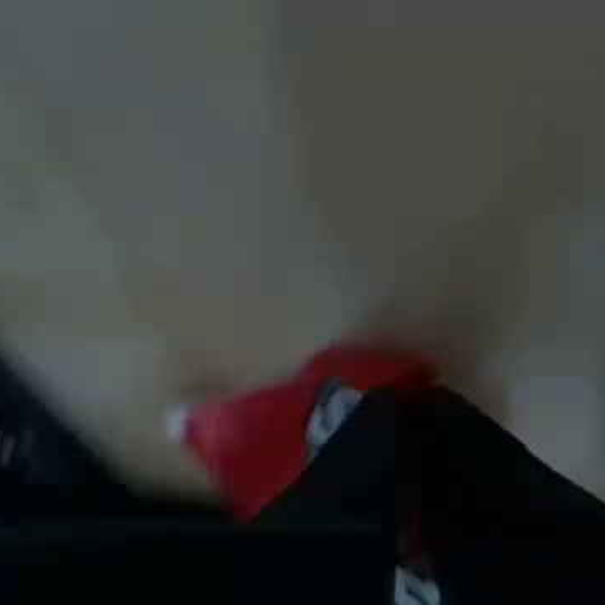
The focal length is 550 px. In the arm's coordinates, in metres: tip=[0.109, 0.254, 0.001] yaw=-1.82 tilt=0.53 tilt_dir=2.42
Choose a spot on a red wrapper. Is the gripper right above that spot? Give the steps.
Red wrapper: at (283, 427)
Going straight down, the gripper lands at: (400, 396)
Error right in the picture ≈ -0.024 m
Error up in the picture ≈ -0.012 m
Picture right, in the arm's axes = (cos(yaw), sin(yaw)) = (cos(-1.82), sin(-1.82)) = (-0.247, -0.969)
Picture up, in the arm's axes = (-sin(yaw), cos(yaw)) = (0.969, -0.247)
Move = error right × picture right + error up × picture up = -0.024 × (-0.247, -0.969) + (-0.012) × (0.969, -0.247) = (-0.006, 0.026) m
Target = tip + move = (0.109, 0.254) + (-0.006, 0.026) = (0.103, 0.280) m
Length of the move = √((-0.006)² + 0.026²) = 0.027 m
Lined up (within 0.02 m)? 0.027 ≥ 0.02, so no
